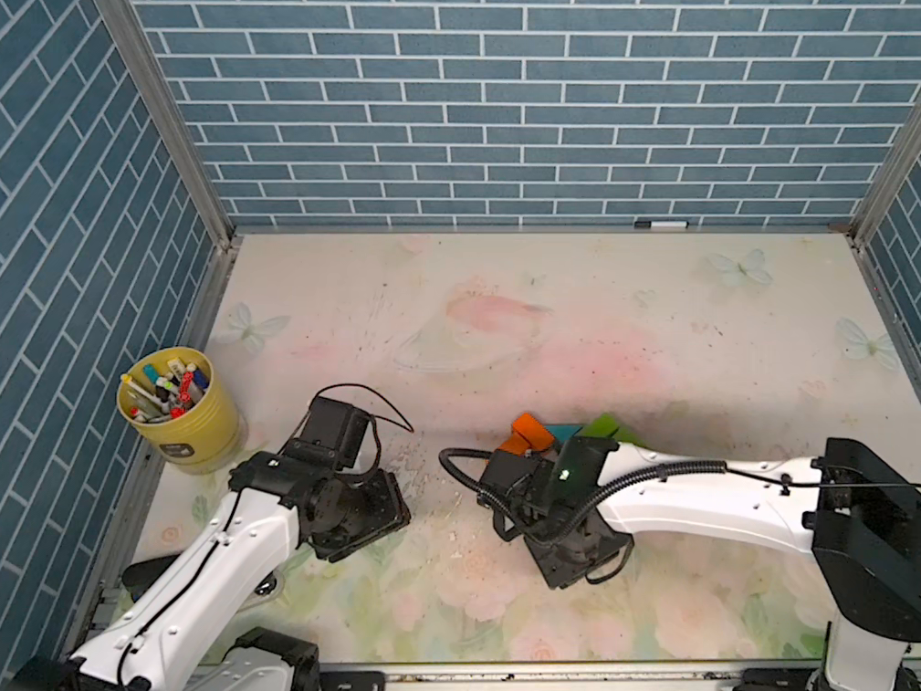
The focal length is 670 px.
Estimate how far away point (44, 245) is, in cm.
80.3
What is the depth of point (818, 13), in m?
0.954
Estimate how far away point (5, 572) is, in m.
0.739
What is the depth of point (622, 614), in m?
0.822
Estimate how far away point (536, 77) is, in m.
1.032
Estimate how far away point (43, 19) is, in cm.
81.1
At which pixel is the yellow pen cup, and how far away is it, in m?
(174, 399), 0.900 m
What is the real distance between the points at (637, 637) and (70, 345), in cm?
79.2
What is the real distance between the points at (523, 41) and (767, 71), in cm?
37.6
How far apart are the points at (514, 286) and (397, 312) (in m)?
0.202
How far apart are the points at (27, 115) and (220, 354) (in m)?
0.428
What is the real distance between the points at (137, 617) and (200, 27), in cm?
81.3
